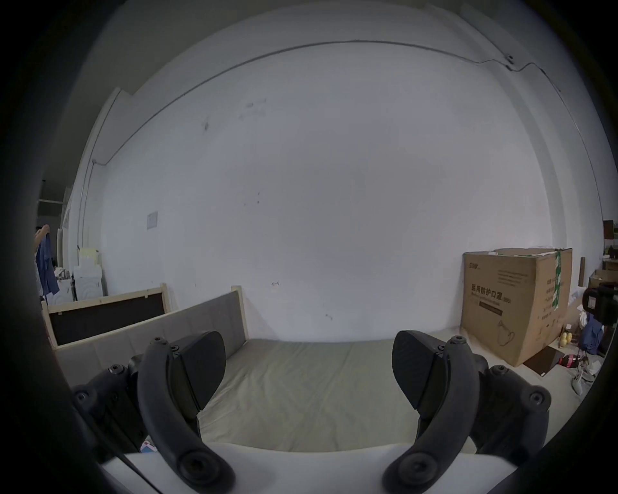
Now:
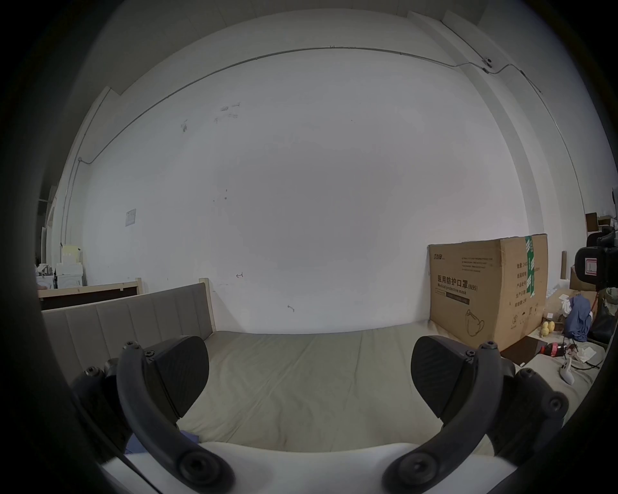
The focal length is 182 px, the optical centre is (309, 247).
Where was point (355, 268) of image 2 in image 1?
[394, 276]
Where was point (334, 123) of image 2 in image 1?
[370, 123]
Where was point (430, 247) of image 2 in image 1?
[465, 255]
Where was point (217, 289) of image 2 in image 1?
[250, 296]
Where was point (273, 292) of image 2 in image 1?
[310, 300]
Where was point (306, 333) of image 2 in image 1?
[343, 340]
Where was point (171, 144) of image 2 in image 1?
[192, 144]
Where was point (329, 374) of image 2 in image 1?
[374, 386]
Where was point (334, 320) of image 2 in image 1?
[371, 328]
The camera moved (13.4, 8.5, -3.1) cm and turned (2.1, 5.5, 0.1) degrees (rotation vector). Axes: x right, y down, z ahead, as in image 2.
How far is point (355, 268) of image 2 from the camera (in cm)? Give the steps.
In image 1: (394, 276)
Lens distortion: too large to triangulate
Estimated depth ≈ 108.4 cm
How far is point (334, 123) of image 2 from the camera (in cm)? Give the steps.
In image 1: (370, 123)
Lens distortion: too large to triangulate
Estimated depth ≈ 112.4 cm
